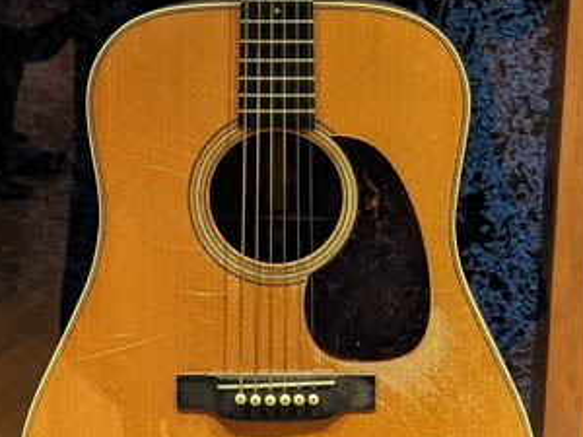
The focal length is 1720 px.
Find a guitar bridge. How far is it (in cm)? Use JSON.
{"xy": [274, 395], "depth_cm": 128.7}
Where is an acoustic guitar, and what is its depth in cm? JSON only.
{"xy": [263, 257], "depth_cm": 130.2}
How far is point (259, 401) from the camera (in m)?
1.286
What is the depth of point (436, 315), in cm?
128.9
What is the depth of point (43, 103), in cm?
138.9
